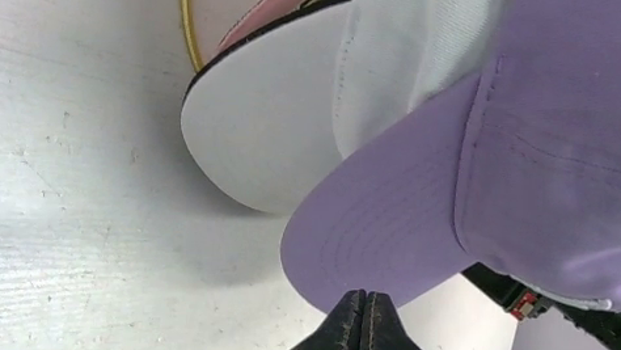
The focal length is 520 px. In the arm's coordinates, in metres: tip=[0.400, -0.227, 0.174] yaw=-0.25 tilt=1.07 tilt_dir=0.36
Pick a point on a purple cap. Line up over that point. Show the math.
Purple cap: at (605, 125)
Going straight down, the gripper lands at: (95, 219)
Offset right in the image ≈ 0.036 m
Offset up in the image ≈ 0.050 m
Image right, in the arm's axes = (cos(yaw), sin(yaw)) = (cos(-0.25), sin(-0.25)) = (0.969, -0.247)
Image up, in the arm's axes = (-sin(yaw), cos(yaw)) = (0.247, 0.969)
Move = offset right * image right + offset up * image up = 0.036 * (0.969, -0.247) + 0.050 * (0.247, 0.969) = (0.047, 0.040) m
Goal = tip + move = (0.400, -0.227) + (0.047, 0.040) = (0.447, -0.187) m
Distance to move = sqrt(0.047^2 + 0.040^2) = 0.062 m
Already lined up (within 0.02 m)? 0.062 >= 0.02, so no
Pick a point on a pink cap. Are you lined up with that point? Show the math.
Pink cap: at (286, 5)
Going straight down, the gripper lands at: (95, 219)
Offset right in the image ≈ 0.037 m
Offset up in the image ≈ 0.085 m
Image right, in the arm's axes = (cos(yaw), sin(yaw)) = (cos(-0.25), sin(-0.25)) = (0.969, -0.247)
Image up, in the arm's axes = (-sin(yaw), cos(yaw)) = (0.247, 0.969)
Move = offset right * image right + offset up * image up = 0.037 * (0.969, -0.247) + 0.085 * (0.247, 0.969) = (0.057, 0.073) m
Goal = tip + move = (0.400, -0.227) + (0.057, 0.073) = (0.457, -0.154) m
Distance to move = sqrt(0.057^2 + 0.073^2) = 0.093 m
Lined up (within 0.02 m)? 0.093 >= 0.02, so no
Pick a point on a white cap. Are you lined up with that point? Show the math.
White cap: at (273, 125)
Going straight down, the gripper lands at: (95, 219)
Offset right in the image ≈ 0.043 m
Offset up in the image ≈ 0.041 m
Image right, in the arm's axes = (cos(yaw), sin(yaw)) = (cos(-0.25), sin(-0.25)) = (0.969, -0.247)
Image up, in the arm's axes = (-sin(yaw), cos(yaw)) = (0.247, 0.969)
Move = offset right * image right + offset up * image up = 0.043 * (0.969, -0.247) + 0.041 * (0.247, 0.969) = (0.052, 0.029) m
Goal = tip + move = (0.400, -0.227) + (0.052, 0.029) = (0.452, -0.198) m
Distance to move = sqrt(0.052^2 + 0.029^2) = 0.060 m
Lined up (within 0.02 m)? 0.060 >= 0.02, so no
